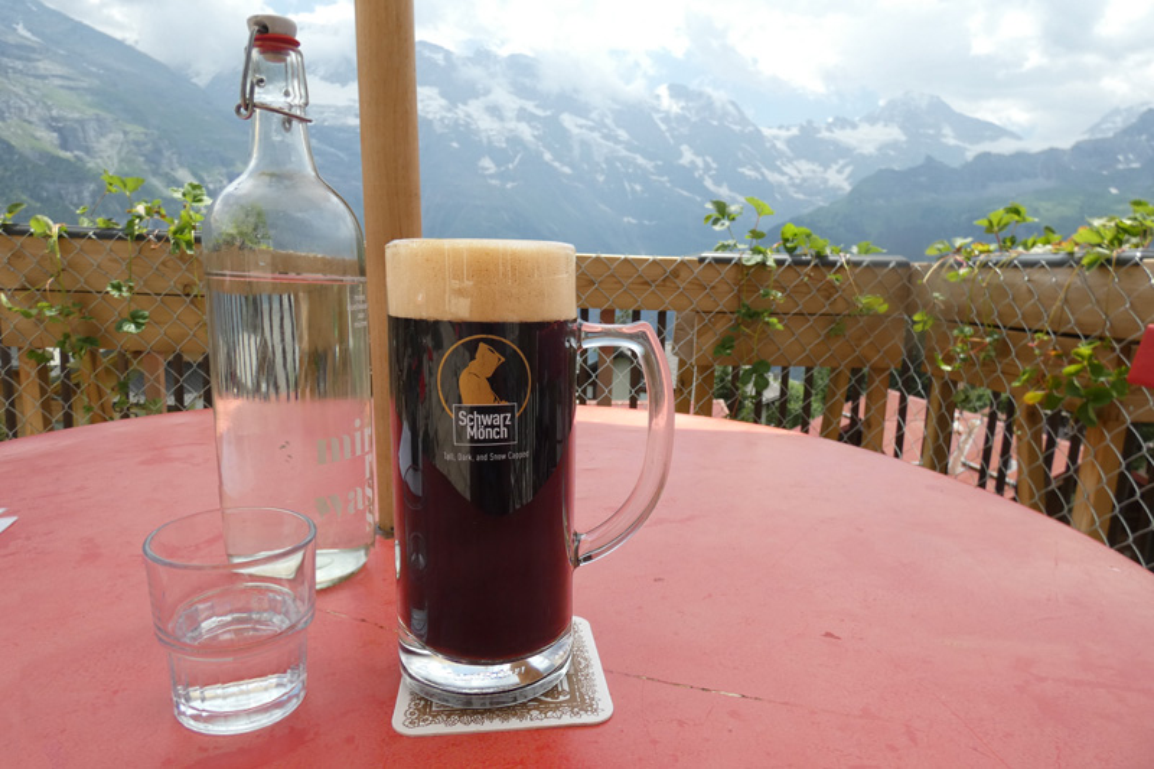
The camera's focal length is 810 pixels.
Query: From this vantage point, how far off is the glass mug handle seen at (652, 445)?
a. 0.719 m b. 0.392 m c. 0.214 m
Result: b
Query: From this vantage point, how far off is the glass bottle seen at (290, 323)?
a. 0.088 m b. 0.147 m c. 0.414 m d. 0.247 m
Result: c
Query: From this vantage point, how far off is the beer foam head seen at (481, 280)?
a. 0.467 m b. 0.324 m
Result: b
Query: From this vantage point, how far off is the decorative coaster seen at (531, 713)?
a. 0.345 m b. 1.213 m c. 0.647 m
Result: a
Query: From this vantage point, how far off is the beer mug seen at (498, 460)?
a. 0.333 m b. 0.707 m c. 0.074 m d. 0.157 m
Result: a
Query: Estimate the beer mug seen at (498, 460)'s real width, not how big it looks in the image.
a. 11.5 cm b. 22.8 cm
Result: a
